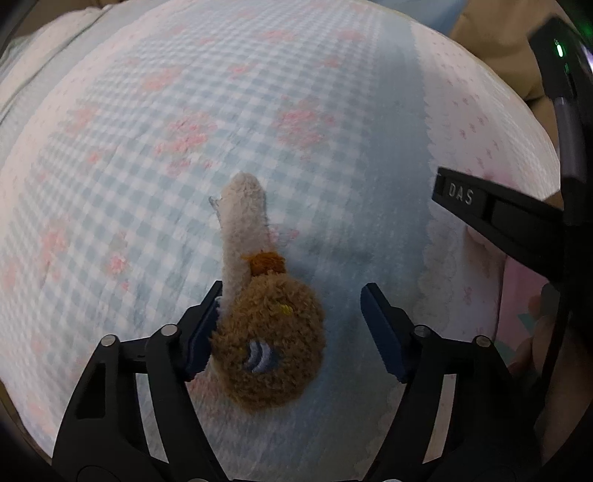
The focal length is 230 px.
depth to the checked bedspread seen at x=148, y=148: 153 mm
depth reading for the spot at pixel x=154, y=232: 129 mm
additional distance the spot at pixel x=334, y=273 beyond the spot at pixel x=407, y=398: 84 mm
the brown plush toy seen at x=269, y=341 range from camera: 86 mm
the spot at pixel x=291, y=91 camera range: 194 mm
